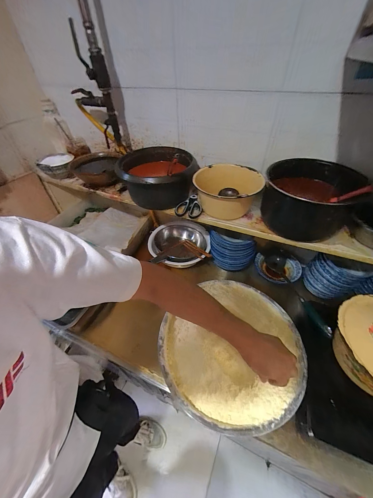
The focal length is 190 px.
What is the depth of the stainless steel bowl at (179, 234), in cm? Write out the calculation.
Endpoints: (147, 245), (210, 245)
True size ~ 27.2 cm
Size in pixels = 210 - 147 = 63 px
Depth = focal length * true size / size in pixels = 190 * 27.2 / 63 = 82.0 cm
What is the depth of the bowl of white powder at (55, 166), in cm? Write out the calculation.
Endpoints: (36, 165), (70, 165)
True size ~ 14.2 cm
Size in pixels = 70 - 36 = 34 px
Depth = focal length * true size / size in pixels = 190 * 14.2 / 34 = 79.4 cm
